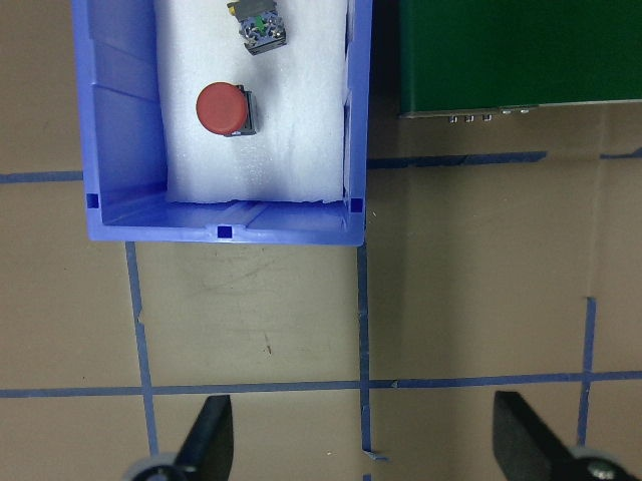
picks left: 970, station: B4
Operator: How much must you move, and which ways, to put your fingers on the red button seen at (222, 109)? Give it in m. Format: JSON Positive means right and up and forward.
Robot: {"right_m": -0.090, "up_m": 0.134, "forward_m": 0.203}
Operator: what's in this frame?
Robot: A wrist-camera view looking down on a brown surface marked with blue tape lines, with a blue plastic bin holding a red push button and another small part on white padding, a green object at the top right, and two dark gripper fingers at the bottom edge.
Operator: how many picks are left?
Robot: 970 picks
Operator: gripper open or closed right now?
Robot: The gripper is open.
